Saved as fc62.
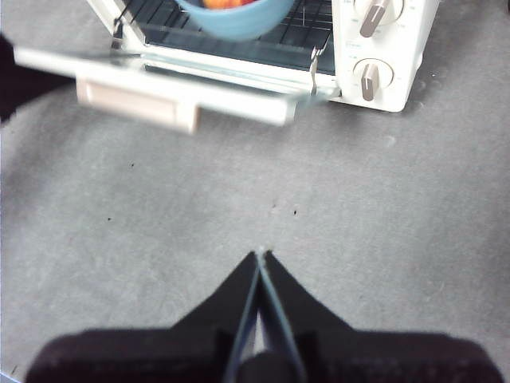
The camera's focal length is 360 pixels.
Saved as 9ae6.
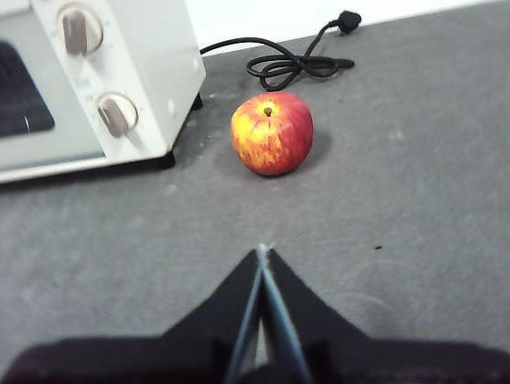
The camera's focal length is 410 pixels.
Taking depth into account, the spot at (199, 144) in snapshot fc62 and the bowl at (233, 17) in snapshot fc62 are 18.2 centimeters apart.
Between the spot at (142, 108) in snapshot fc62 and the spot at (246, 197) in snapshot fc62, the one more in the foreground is the spot at (142, 108) in snapshot fc62.
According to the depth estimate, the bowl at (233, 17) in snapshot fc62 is 30.0 centimeters from the camera.
